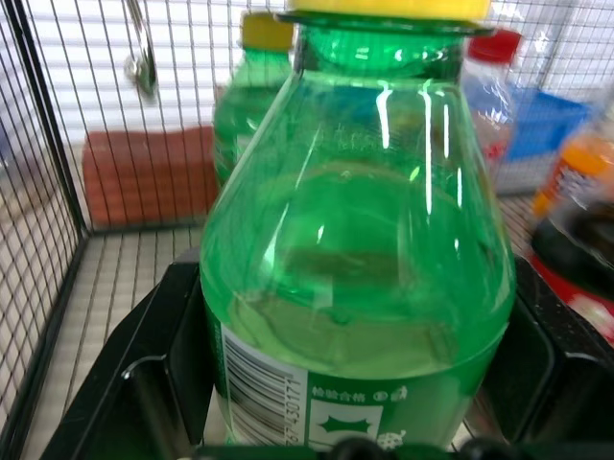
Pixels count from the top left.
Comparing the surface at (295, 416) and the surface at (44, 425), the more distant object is the surface at (44, 425).
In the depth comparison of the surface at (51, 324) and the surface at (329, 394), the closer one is the surface at (329, 394).
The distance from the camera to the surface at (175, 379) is 62 millimeters.
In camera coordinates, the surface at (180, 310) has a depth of 66 millimeters.
